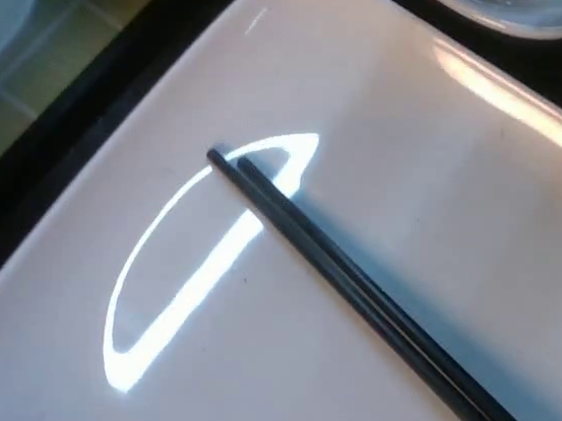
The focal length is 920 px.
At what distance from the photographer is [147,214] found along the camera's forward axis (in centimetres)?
33.2

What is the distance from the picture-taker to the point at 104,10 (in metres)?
0.369

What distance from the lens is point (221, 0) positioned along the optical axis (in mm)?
368

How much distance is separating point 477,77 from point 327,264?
98 millimetres

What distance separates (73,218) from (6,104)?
5.5cm

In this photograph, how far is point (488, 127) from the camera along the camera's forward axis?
0.353 meters

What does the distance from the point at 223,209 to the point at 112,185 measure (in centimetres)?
3.8

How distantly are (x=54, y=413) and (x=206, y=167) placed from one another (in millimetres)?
98

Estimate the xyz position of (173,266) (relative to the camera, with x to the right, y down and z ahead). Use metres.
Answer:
(-0.037, 0.020, 0.326)

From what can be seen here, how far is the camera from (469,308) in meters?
0.328

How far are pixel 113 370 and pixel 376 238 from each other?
0.333 ft

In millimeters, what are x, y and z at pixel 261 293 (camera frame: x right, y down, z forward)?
(-7, 29, 325)

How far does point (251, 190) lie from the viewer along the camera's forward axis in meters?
0.337

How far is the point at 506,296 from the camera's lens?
33.0 cm

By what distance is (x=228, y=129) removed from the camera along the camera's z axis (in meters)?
0.346

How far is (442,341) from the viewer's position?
0.323 m

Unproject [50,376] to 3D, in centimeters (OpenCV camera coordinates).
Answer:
(-7.3, 5.4, 31.0)

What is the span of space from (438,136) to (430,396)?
0.101 metres
